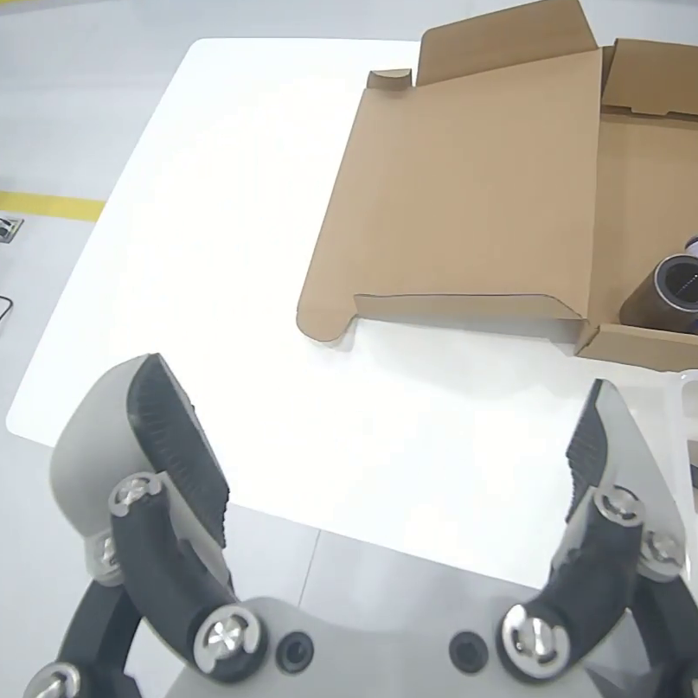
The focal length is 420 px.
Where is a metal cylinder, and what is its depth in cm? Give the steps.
Position in the image: (680, 289)
Endpoints: (646, 277), (694, 319)
Size in the image = √((694 − 646)² + (319 − 277)²) = 64 px
Real size ≈ 4.6 cm
Depth = focal length × real size ÷ size in the image = 420 × 4.6 ÷ 64 = 30.2 cm
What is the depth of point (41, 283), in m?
1.501
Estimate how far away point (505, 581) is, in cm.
32.9
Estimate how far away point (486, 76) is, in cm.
45.0
